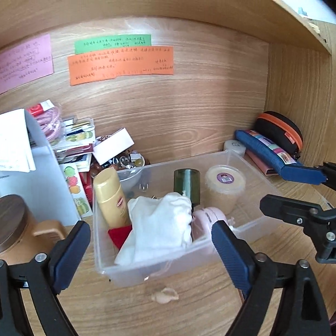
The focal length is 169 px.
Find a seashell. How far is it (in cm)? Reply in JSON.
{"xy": [165, 296], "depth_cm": 16.1}
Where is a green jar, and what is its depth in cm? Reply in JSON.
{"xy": [186, 184], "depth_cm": 24.4}
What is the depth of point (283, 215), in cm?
9.7
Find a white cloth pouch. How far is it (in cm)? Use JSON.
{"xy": [162, 225], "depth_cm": 16.6}
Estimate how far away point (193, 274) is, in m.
0.194
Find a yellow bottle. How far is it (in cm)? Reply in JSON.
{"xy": [110, 200], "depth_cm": 20.6}
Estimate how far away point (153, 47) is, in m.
0.259
